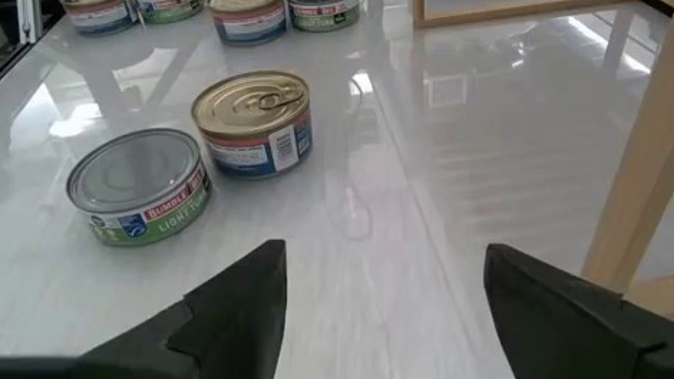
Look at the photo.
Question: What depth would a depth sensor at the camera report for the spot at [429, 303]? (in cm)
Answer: About 24.4 centimetres.

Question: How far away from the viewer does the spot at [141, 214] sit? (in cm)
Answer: About 28.5 centimetres.

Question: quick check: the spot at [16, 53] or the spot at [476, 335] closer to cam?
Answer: The spot at [476, 335].

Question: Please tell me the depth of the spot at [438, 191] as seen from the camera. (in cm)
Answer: About 30.7 centimetres.

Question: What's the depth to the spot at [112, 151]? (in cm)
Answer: About 32.3 centimetres.

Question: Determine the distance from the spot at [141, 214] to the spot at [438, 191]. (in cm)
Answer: About 18.8 centimetres.

